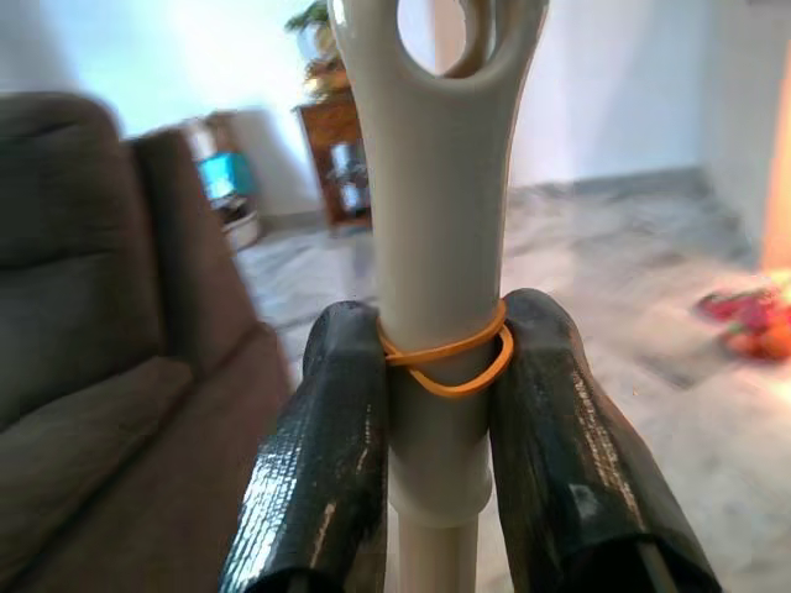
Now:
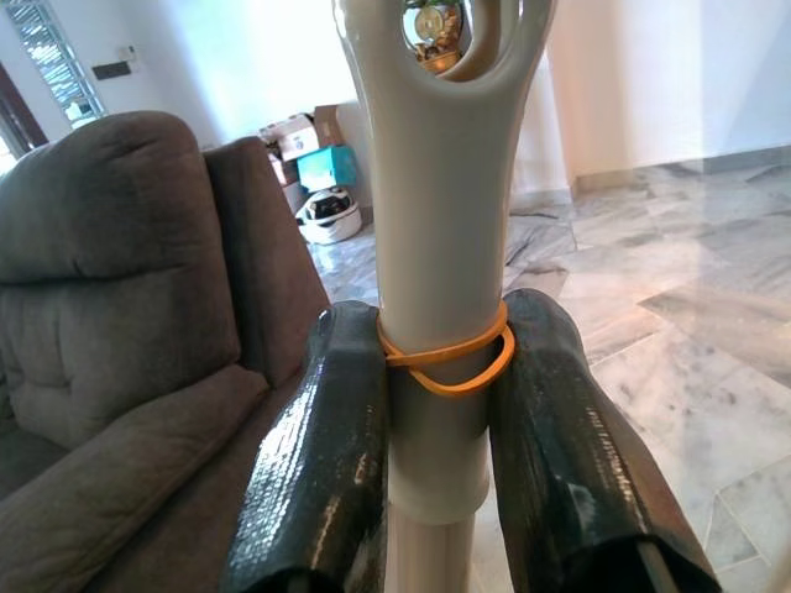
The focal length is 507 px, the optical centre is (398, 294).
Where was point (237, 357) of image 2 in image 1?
[163, 349]
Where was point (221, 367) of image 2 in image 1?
[146, 359]
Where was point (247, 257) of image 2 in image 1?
[174, 247]
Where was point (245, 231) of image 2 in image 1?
[171, 221]
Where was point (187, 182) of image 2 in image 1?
[111, 168]
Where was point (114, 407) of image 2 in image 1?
[18, 405]
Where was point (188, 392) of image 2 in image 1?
[110, 384]
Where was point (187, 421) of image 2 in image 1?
[111, 414]
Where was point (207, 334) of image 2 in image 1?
[131, 324]
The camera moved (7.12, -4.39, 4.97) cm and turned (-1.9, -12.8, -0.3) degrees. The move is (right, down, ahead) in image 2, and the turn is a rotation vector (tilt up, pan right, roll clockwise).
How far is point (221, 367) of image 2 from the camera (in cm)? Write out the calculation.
In image 1: (146, 359)
Lens distortion: small
Corrected for the turn = (146, 359) rotated by (1.9, 12.8, 0.3) degrees = (275, 337)
Disparity in x = 275 − 221 = 54 px
Pixels from centre = 275 − 398 = -123 px
Depth = (focal length × move right − pixels from centre × move ahead) ÷ disparity = (507 × 7.12 − (-123) × 4.97) ÷ 54 = (3609.84 − (-611.31)) ÷ 54 = 4221.15 ÷ 54 = 78.2 cm
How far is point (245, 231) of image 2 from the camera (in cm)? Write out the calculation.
In image 1: (171, 221)
Lens distortion: small
Corrected for the turn = (171, 221) rotated by (1.9, 12.8, 0.3) degrees = (296, 209)
Disparity in x = 296 − 245 = 51 px
Pixels from centre = 296 − 398 = -102 px
Depth = (focal length × move right − pixels from centre × move ahead) ÷ disparity = (507 × 7.12 − (-102) × 4.97) ÷ 51 = (3609.84 − (-506.94)) ÷ 51 = 4116.78 ÷ 51 = 80.7 cm
